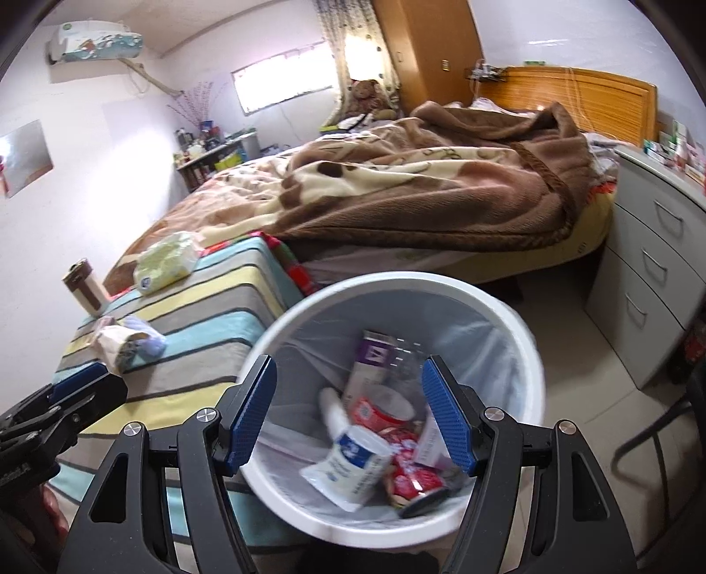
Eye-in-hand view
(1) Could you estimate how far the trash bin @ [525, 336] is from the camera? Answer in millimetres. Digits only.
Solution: 170
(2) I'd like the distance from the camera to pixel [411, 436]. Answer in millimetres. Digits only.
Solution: 225
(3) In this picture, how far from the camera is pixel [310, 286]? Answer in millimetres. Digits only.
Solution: 525
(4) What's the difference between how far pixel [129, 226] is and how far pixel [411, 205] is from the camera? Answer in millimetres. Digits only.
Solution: 908
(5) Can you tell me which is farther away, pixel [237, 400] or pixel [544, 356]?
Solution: pixel [544, 356]
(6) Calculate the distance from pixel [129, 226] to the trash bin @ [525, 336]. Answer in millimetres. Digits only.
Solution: 2085
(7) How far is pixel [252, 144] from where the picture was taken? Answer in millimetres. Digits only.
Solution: 2138
